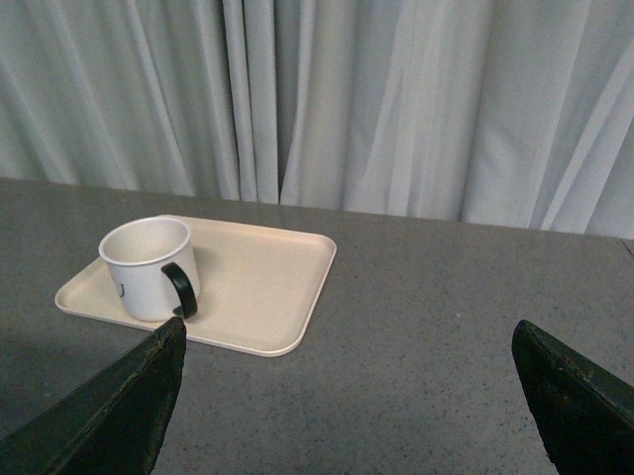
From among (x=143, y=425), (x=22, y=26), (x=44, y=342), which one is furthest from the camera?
(x=22, y=26)

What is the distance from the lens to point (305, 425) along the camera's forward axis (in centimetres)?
33.4

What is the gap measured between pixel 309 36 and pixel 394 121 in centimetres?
15.5

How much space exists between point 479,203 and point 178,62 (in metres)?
0.506

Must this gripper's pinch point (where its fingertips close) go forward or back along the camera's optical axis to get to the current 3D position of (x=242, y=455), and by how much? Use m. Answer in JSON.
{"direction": "forward", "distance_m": 0.212}

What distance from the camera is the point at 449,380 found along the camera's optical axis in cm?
36.9

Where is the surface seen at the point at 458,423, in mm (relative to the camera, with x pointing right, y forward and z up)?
(119, 332, -154)

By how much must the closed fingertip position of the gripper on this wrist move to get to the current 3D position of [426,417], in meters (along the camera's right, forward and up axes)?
(0.086, 0.237, -0.128)

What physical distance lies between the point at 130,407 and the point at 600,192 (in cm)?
62.8

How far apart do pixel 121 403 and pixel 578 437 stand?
8.8 centimetres

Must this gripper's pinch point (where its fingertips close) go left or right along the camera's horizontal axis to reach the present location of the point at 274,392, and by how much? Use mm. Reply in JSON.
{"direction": "left", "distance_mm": 47}

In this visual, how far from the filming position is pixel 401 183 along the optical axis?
1.972 feet

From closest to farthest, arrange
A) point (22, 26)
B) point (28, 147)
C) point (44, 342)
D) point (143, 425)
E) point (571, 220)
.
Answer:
1. point (143, 425)
2. point (44, 342)
3. point (571, 220)
4. point (22, 26)
5. point (28, 147)

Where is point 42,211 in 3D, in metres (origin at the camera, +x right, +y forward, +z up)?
(-0.481, 0.683, 0.054)

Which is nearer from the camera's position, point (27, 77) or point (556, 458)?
point (556, 458)

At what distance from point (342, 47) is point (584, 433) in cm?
53.4

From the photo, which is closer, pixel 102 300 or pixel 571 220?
pixel 102 300

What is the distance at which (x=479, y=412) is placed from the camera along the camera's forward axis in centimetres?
34.0

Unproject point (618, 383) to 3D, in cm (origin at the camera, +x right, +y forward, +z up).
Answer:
(5.8, 7.5, -2.7)

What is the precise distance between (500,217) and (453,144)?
0.130 metres

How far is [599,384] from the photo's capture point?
74 mm

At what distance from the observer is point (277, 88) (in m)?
0.574

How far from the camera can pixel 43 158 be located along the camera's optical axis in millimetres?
754

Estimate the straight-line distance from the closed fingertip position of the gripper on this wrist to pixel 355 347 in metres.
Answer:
0.318

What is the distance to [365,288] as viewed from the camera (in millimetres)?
486

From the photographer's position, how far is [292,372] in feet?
1.245

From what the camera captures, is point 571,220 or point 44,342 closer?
point 44,342
